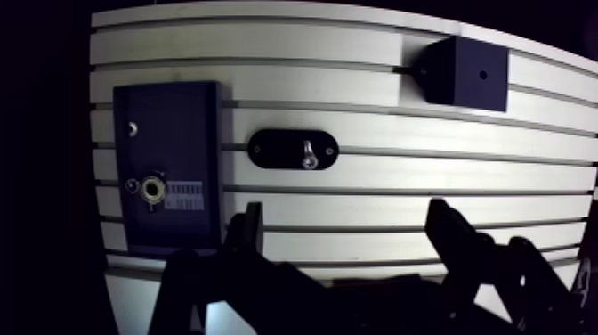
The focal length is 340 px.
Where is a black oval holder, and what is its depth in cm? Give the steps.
Pixel: (272, 149)
Endpoints: (246, 148), (339, 150)
Apparent size = √((339 - 246)² + (150 - 148)²) = 93 px
Actual size ≈ 10.6 cm
Depth = focal length · actual size / apparent size = 340 · 10.6 / 93 = 38.8 cm
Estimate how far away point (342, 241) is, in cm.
42.6
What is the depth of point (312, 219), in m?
0.419
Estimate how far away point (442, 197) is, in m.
0.417
